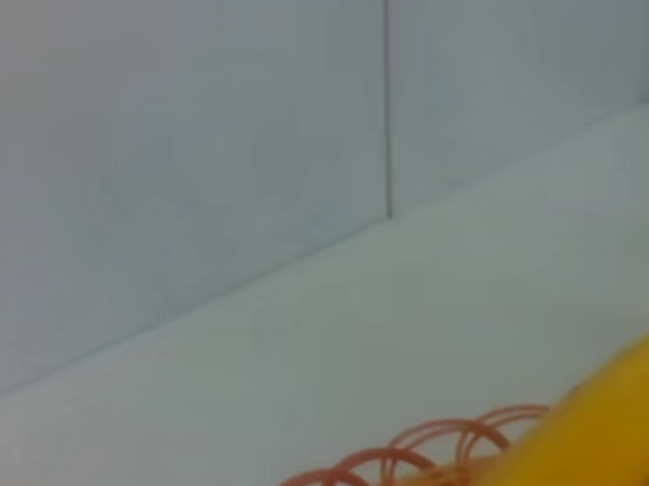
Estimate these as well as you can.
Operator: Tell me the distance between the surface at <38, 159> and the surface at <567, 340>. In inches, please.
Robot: 9.9
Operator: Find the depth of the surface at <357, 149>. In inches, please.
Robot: 26.5
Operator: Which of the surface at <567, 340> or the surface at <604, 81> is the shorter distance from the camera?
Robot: surface at <567, 340>
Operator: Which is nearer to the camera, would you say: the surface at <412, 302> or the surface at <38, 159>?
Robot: surface at <38, 159>
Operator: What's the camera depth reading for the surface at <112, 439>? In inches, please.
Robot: 18.9
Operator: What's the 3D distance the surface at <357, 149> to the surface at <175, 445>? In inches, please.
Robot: 9.9
